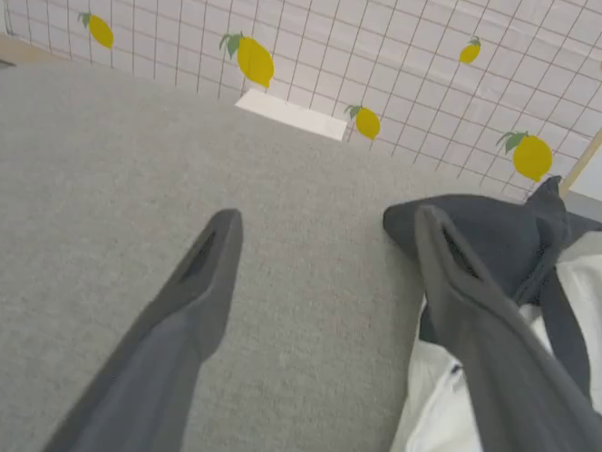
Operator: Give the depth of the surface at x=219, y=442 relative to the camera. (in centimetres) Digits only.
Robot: 18.7
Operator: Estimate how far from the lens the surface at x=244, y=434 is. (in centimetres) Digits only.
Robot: 19.2
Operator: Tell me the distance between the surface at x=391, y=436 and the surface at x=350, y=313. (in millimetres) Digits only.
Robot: 65
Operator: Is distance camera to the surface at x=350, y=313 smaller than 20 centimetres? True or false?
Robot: False.
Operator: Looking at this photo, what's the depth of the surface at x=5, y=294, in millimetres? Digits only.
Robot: 215
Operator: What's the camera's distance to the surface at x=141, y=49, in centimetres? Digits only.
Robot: 89.2
